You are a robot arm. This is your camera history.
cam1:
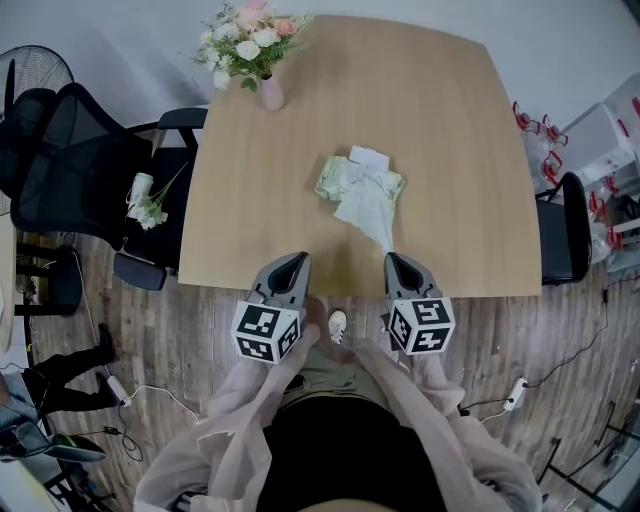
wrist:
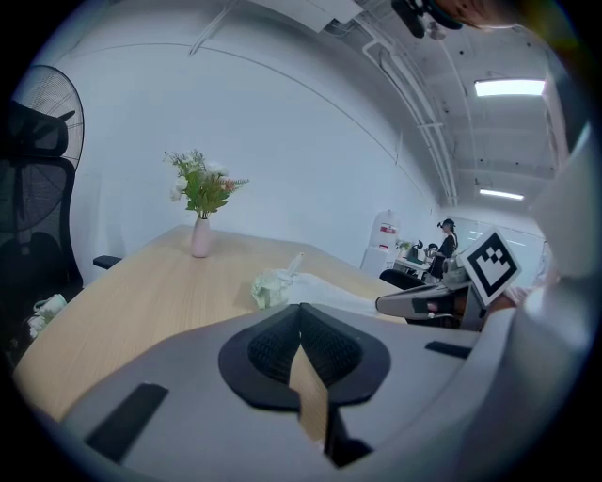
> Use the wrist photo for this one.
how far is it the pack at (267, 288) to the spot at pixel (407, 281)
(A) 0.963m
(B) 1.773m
(A)
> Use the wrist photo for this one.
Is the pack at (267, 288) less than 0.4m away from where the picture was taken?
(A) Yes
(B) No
(A)
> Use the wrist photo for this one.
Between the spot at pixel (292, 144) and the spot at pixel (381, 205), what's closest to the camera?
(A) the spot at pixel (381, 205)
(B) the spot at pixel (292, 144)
(B)
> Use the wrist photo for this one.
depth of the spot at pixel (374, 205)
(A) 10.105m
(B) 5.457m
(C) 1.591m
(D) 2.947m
(C)
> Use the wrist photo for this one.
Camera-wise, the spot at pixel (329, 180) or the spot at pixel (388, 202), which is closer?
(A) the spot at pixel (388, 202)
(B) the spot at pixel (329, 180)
(B)
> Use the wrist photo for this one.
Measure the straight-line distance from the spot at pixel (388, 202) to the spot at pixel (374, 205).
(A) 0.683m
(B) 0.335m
(B)
